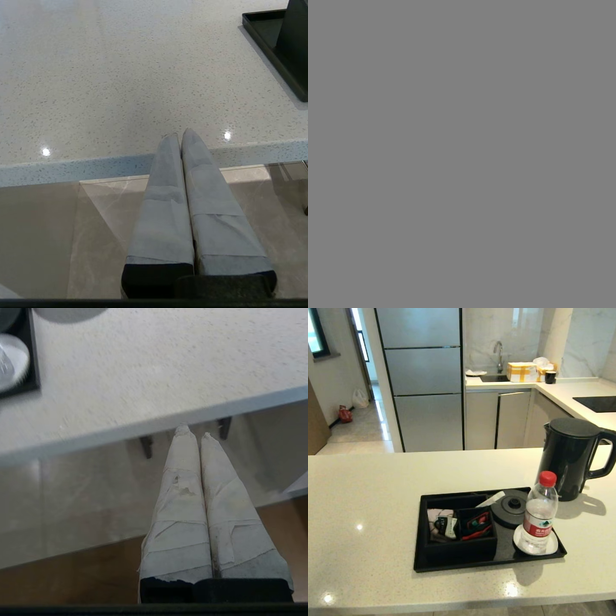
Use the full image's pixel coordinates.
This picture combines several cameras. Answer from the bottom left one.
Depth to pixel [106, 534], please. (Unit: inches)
46.6 in
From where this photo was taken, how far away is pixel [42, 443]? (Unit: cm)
34.7 cm
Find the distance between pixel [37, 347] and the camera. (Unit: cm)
41.0 cm
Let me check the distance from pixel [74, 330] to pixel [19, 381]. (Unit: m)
0.113 m
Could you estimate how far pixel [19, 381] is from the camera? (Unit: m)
0.370 m
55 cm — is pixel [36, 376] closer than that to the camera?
yes
